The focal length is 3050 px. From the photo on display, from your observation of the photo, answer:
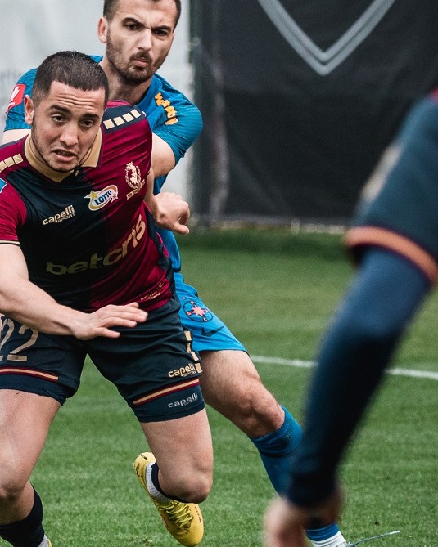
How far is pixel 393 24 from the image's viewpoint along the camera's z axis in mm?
30027

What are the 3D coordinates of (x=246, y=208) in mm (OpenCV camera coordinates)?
(279, -677, 31527)

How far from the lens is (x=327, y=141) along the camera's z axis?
1206 inches

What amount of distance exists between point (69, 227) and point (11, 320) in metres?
0.68

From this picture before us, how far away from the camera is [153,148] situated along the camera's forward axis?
1066 centimetres

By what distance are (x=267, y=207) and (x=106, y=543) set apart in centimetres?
1996

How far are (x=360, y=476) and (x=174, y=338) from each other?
355 cm

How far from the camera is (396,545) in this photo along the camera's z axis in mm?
11520

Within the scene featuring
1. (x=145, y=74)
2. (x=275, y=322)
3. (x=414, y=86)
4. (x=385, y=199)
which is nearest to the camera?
(x=385, y=199)

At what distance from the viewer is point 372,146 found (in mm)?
30189

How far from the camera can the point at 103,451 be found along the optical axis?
48.7 feet

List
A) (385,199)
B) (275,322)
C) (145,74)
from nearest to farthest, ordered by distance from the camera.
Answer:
1. (385,199)
2. (145,74)
3. (275,322)

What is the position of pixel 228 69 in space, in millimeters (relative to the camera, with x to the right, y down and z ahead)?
(93, -2112, 31455)

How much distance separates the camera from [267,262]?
3153 cm

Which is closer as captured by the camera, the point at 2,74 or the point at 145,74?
the point at 145,74

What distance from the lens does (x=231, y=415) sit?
35.9 ft

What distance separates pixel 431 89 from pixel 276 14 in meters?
2.09

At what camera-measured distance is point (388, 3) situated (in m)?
30.1

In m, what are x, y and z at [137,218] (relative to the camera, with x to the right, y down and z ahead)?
(-0.27, -0.19, 10.31)

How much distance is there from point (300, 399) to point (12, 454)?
775 cm

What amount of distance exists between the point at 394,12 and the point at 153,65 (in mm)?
18878

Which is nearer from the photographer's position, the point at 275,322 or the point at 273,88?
the point at 275,322

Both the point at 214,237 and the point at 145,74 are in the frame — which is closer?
the point at 145,74
